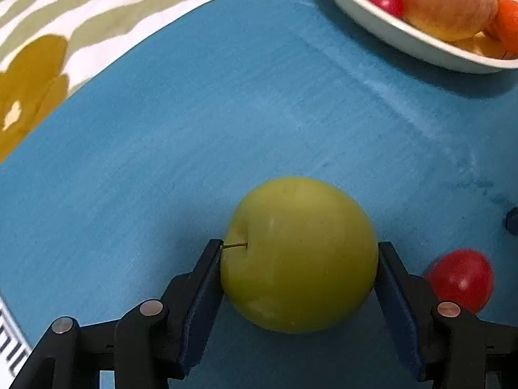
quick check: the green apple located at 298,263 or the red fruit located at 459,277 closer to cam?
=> the green apple
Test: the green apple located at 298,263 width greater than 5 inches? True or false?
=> false
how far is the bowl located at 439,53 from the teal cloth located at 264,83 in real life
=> around 3.9 inches
